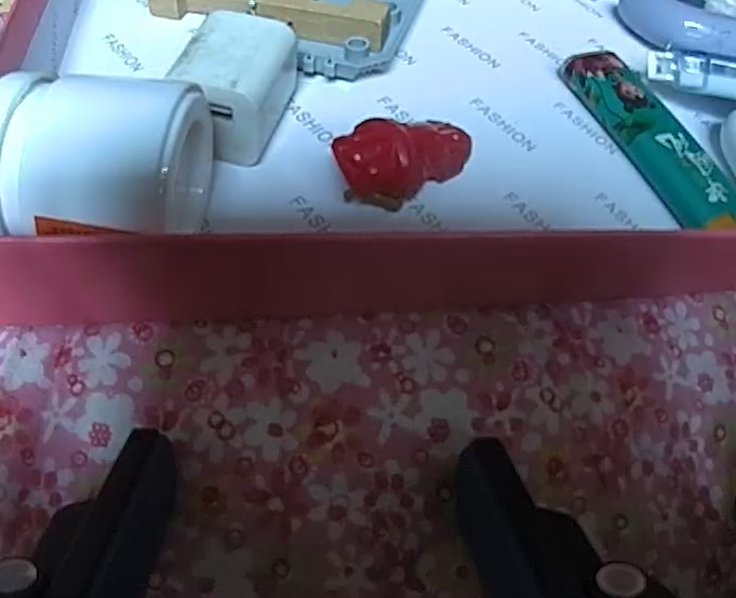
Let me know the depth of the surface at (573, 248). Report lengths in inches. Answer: ~5.0 inches.
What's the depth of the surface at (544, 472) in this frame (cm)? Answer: ~12.8 centimetres.
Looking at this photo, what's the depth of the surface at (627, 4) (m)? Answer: ~0.207 metres.
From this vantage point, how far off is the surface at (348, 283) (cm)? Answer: ~12.9 centimetres.
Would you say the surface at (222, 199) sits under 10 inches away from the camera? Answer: Yes.
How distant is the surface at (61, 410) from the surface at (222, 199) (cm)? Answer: ~6.2 centimetres.
